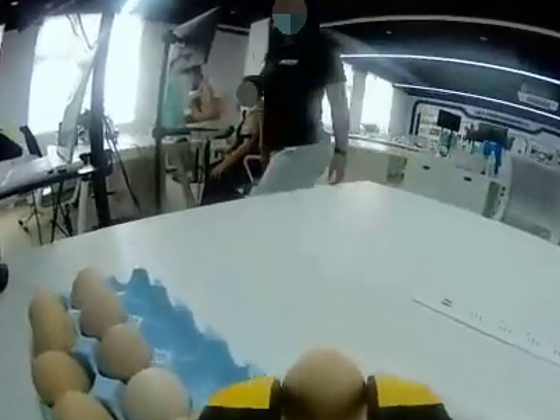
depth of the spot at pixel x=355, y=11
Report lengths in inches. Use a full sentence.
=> The spot at pixel x=355, y=11 lies at roughly 134.0 inches from the camera.
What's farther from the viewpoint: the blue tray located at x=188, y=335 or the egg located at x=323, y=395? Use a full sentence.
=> When the blue tray located at x=188, y=335 and the egg located at x=323, y=395 are compared by camera distance, the farther is the blue tray.
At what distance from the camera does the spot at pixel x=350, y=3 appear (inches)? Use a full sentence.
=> The distance from the camera to the spot at pixel x=350, y=3 is 125.1 inches.
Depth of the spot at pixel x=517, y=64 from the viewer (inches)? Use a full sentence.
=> Looking through the camera, the spot at pixel x=517, y=64 is about 117.9 inches away.
